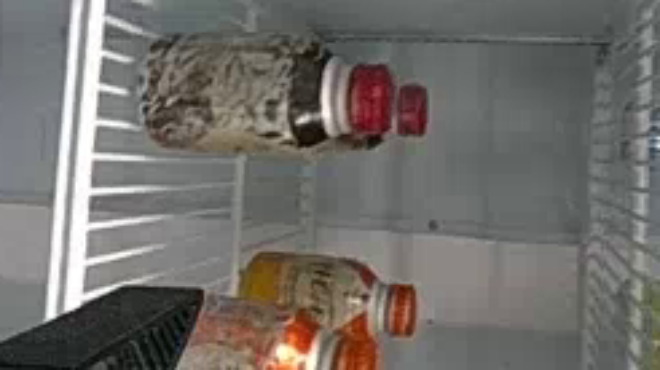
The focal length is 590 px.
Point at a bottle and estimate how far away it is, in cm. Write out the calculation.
Position in the image: (325, 285)
Opposite edges: (251, 265), (414, 319)
Size in the image = sqrt((414 - 251)**2 + (319 - 265)**2) = 172 px
Physical size ~ 12.7 cm
Distance from the camera = focal length * physical size / size in the image = 590 * 12.7 / 172 = 43.6 cm
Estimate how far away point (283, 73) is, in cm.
28.7
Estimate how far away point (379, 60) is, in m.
0.60
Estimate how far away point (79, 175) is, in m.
0.27
